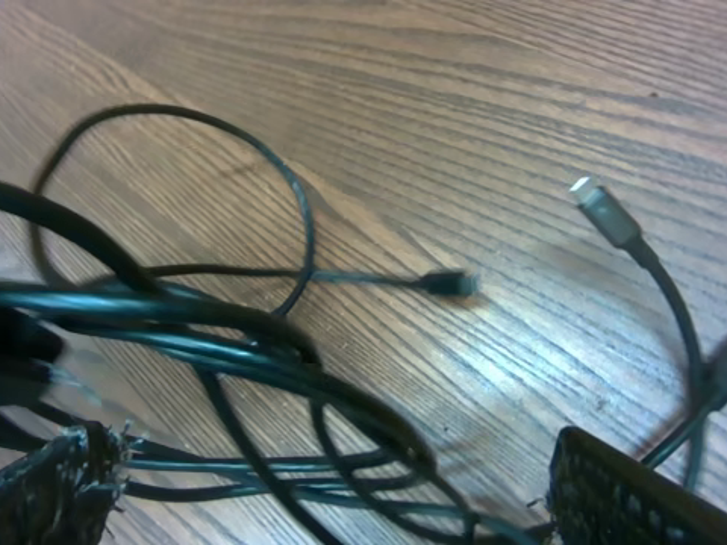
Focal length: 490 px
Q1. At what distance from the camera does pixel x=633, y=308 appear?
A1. ~8.5 inches

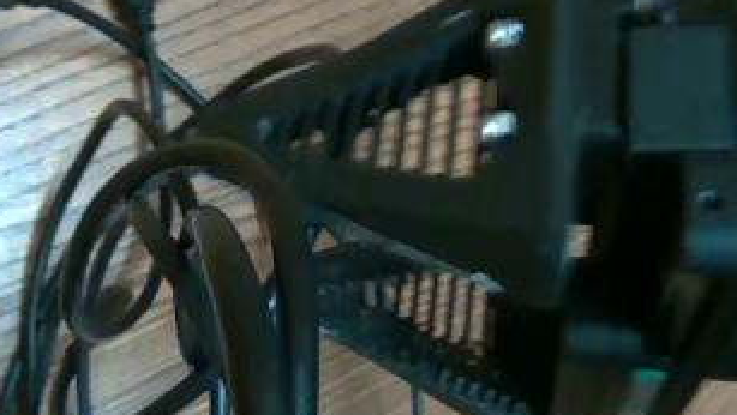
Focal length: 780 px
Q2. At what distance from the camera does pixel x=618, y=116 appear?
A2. ~5.1 inches

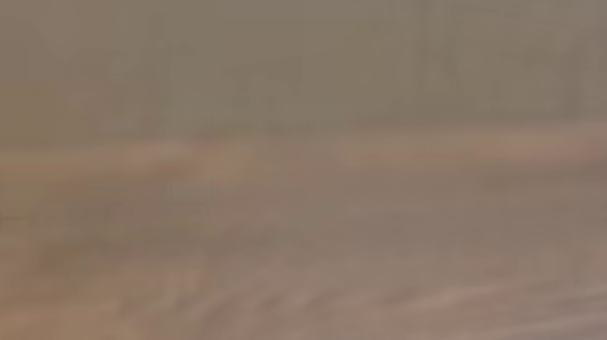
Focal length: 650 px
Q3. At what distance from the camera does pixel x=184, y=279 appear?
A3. ~16.5 inches

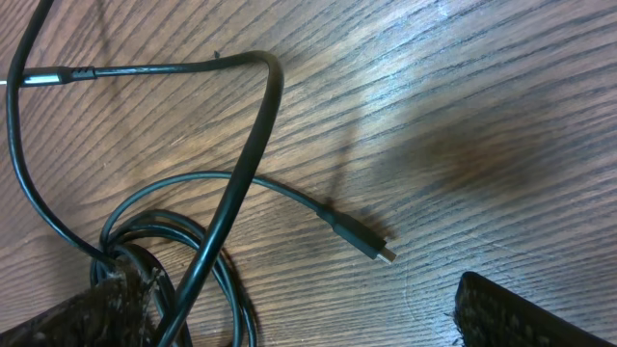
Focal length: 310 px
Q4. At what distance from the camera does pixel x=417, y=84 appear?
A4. ~5.0 inches

